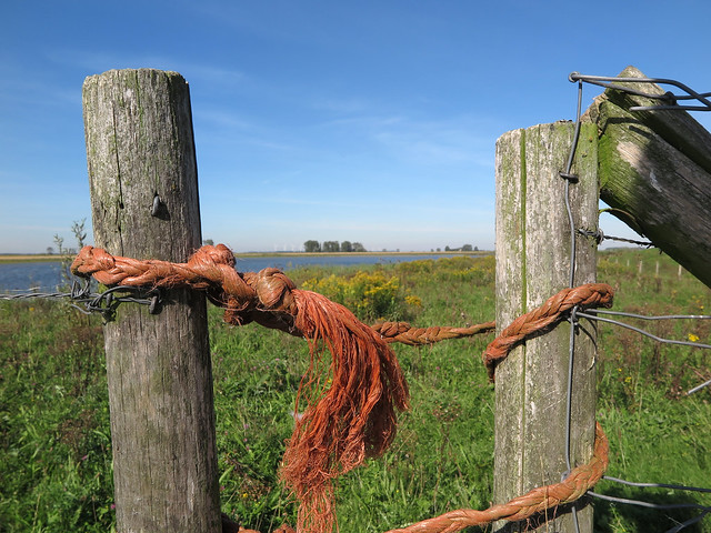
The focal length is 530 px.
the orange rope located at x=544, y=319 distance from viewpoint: 51 centimeters
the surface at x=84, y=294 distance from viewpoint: 50 centimeters
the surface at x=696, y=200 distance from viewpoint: 48 centimeters
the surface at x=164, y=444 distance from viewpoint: 49 centimeters
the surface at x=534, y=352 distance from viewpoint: 53 centimeters
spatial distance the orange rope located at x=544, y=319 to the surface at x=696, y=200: 17 centimeters
